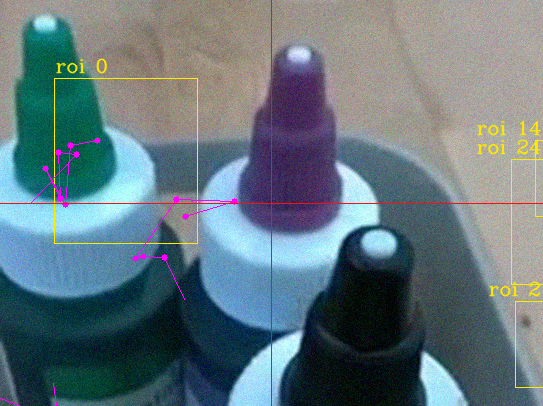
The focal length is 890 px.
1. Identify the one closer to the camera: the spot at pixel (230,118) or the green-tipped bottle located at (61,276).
the green-tipped bottle located at (61,276)
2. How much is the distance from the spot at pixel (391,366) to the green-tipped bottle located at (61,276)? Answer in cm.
6.8 cm
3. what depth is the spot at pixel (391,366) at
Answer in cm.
8.1 cm
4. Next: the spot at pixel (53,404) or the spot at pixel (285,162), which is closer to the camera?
the spot at pixel (285,162)
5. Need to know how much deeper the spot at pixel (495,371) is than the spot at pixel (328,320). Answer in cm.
6.4 cm
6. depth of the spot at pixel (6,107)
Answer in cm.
32.0 cm
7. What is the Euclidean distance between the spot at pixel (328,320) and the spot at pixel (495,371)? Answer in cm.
7.3 cm
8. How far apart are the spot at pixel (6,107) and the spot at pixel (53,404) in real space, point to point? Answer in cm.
19.2 cm
